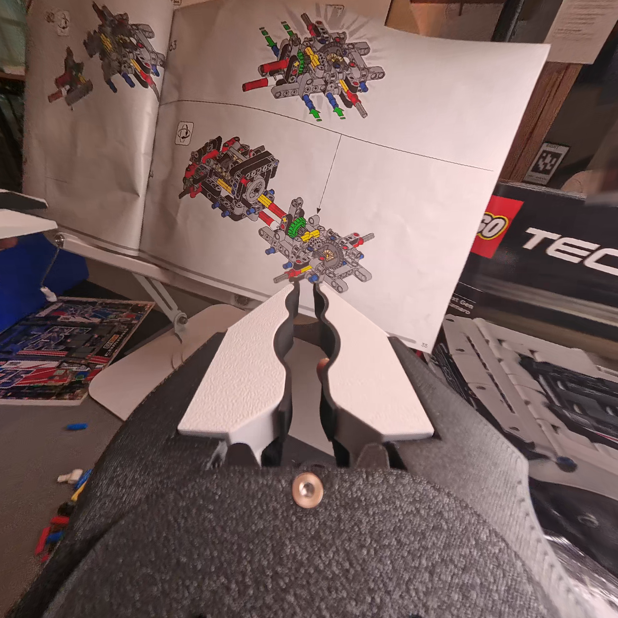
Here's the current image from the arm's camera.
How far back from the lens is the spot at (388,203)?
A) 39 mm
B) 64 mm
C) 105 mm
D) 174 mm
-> D) 174 mm
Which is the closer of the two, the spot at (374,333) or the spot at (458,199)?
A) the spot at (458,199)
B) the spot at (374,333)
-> B) the spot at (374,333)
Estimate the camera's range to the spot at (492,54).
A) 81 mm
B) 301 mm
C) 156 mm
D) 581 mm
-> C) 156 mm
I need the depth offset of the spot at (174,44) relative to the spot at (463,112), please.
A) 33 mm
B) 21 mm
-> A) 33 mm
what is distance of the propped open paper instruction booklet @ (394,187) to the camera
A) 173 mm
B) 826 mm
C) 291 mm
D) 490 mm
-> A) 173 mm
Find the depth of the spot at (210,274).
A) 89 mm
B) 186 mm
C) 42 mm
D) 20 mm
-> B) 186 mm
